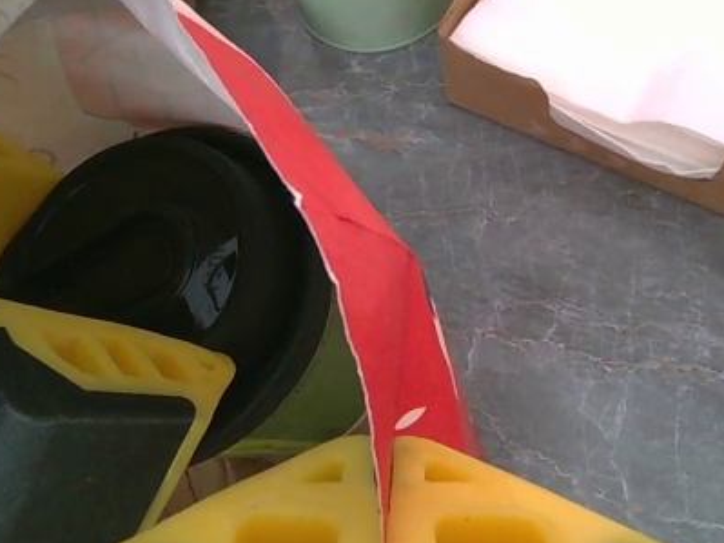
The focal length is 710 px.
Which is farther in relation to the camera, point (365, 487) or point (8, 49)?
point (8, 49)

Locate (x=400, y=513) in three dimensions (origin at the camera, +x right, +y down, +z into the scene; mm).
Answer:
(4, 24, 73)

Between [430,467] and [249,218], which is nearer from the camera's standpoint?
[430,467]

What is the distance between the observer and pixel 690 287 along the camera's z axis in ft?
1.064

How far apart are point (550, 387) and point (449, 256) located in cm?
7.9

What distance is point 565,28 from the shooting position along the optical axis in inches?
13.19

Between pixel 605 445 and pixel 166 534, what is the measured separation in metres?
0.273

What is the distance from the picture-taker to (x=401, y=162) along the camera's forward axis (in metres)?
0.377

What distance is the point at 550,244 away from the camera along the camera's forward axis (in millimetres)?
345

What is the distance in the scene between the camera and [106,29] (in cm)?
15.7

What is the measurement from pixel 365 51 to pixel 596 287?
0.189m

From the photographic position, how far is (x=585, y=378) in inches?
12.61

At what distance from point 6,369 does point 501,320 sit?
0.262 meters

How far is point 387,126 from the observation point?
38.6 cm

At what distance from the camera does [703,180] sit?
0.314 metres

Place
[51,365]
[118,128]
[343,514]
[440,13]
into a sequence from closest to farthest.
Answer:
[343,514] → [51,365] → [118,128] → [440,13]

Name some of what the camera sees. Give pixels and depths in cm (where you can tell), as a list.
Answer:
- grey stone-patterned table [672, 375]: 31.4 cm
- paper bag [327, 229]

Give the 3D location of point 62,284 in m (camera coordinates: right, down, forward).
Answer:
(-0.072, 0.003, 0.174)
